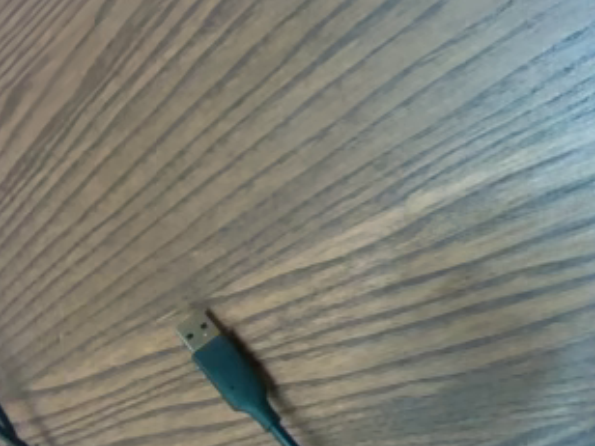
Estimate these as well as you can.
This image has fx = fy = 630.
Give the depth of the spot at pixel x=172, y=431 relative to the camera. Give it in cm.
24.7 centimetres
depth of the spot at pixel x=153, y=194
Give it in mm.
238 millimetres
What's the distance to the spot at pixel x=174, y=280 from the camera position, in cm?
23.7 centimetres
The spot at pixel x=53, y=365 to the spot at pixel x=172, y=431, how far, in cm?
7.5 centimetres
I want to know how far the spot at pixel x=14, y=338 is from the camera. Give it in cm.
30.2 centimetres
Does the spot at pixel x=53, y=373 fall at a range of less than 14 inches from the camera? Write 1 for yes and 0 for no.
1
